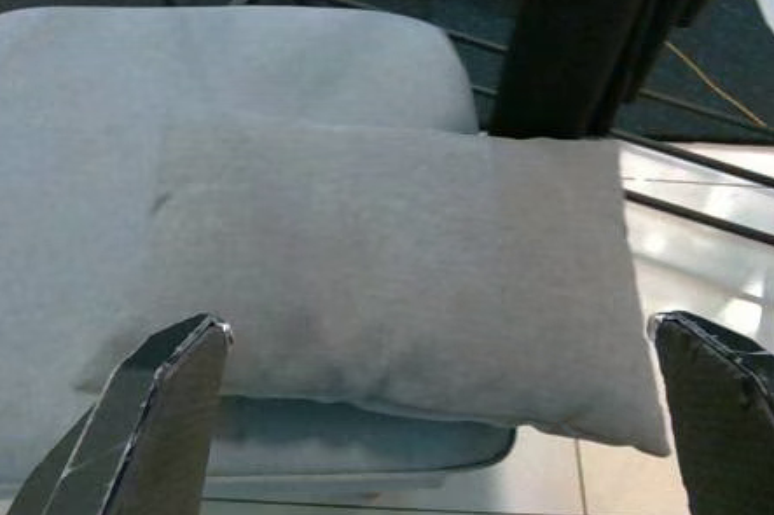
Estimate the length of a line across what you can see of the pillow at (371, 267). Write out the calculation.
Physical size: about 36.9 cm
Edge pixels: (148, 242), (636, 298)
Apparent size = sqrt((636 - 148)^2 + (298 - 242)^2) = 491 px
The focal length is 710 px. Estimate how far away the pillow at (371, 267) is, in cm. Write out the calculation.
Distance from the camera = focal length * physical size / apparent size = 710 * 36.9 / 491 = 53.4 cm
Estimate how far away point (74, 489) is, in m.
0.071
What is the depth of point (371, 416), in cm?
57.0
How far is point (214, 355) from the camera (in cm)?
10.5
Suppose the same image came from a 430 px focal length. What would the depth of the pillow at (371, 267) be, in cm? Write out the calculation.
Distance from the camera = focal length * physical size / apparent size = 430 * 36.9 / 491 = 32.3 cm
